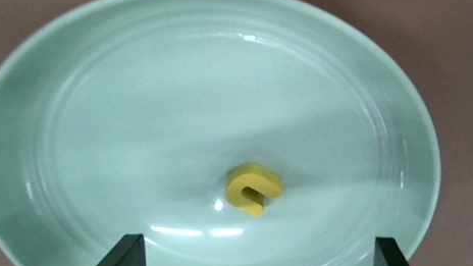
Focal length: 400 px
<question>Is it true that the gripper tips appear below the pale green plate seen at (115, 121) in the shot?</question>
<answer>yes</answer>
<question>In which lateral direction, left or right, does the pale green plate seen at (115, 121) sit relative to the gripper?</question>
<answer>left</answer>
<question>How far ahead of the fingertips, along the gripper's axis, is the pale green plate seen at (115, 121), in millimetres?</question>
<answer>16</answer>
